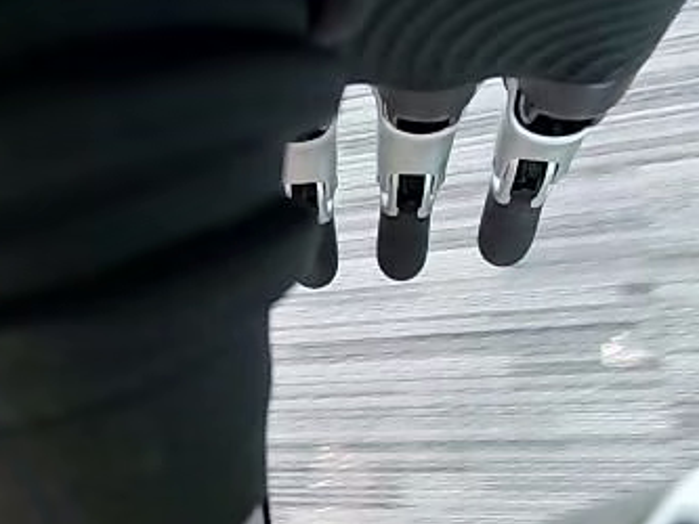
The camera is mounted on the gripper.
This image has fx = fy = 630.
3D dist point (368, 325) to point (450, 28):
47.6 centimeters
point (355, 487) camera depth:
50.6 centimeters
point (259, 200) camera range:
6.3 centimeters
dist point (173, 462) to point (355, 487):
47.7 centimeters
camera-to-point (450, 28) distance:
8.5 centimeters
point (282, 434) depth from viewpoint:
54.0 centimeters
